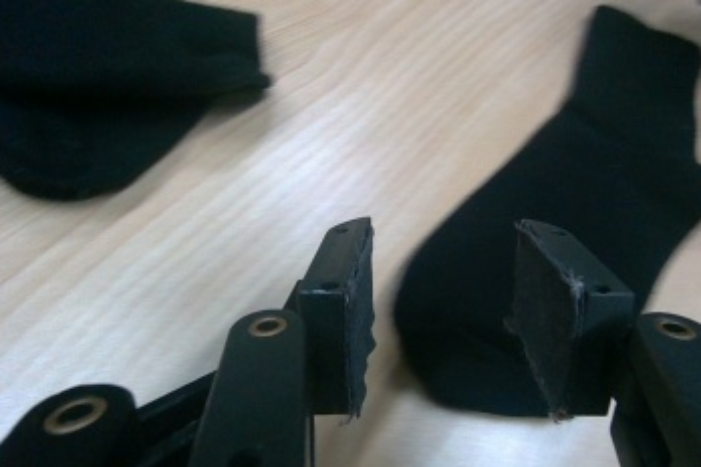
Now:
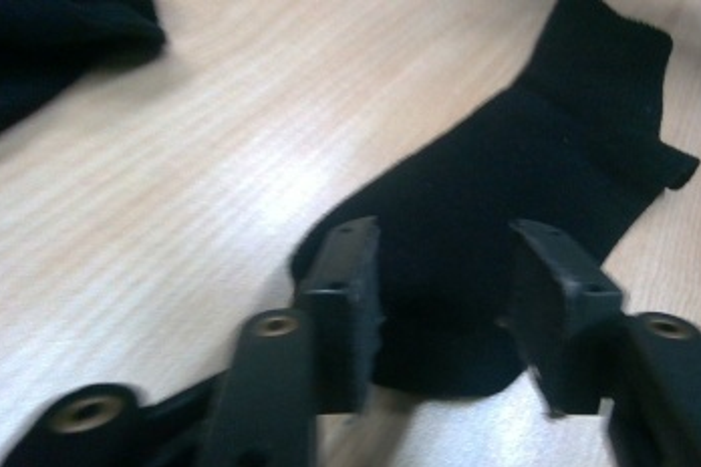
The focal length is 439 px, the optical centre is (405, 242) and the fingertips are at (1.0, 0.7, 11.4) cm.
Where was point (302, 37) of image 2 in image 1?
[386, 74]
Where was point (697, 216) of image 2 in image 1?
out of view
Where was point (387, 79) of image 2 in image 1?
[465, 116]
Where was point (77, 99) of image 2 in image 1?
[197, 141]
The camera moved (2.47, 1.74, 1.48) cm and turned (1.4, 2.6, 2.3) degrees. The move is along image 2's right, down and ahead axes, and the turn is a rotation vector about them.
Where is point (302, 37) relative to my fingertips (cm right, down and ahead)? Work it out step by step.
In image 1: (386, 74)
Lens distortion: small
With the camera's turn undone = (386, 74) rotated by (-1.4, -2.6, -2.3) degrees = (360, 87)
Parallax in x = 360 - 302 = 58 px
Pixels from centre = 360 - 405 = -45 px
Depth = (focal length * move right - pixels from centre * move ahead) / parallax = (439 * 2.47 - (-45) * 1.48) / 58 = (1084.33 - (-66.6)) / 58 = 1150.93 / 58 = 19.8 cm
Right of the camera = (x - centre x) * depth / focal length = (302 - 405) * 19.8 / 439 = -4.6 cm
Down from the camera = (y - centre y) * depth / focal length = (37 - 242) * 19.8 / 439 = -9.2 cm
From the fingertips = (right, down, depth) - fingertips = (-4.6, -9.2, 19.8) - (1.0, 0.7, 11.4) = (-5.6, -9.9, 8.4) cm
Between the fingers? no
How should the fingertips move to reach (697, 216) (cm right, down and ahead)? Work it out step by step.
In image 1: out of view, so can't triangulate
Estimated depth: about 19.6 cm
Right of the camera: about 13.2 cm
Down from the camera: about -1.2 cm
From the fingertips = (right, down, depth) - fingertips = (13.2, -1.2, 19.6) - (1.0, 0.7, 11.4) = (12.2, -1.9, 8.2) cm
Between the fingers? no
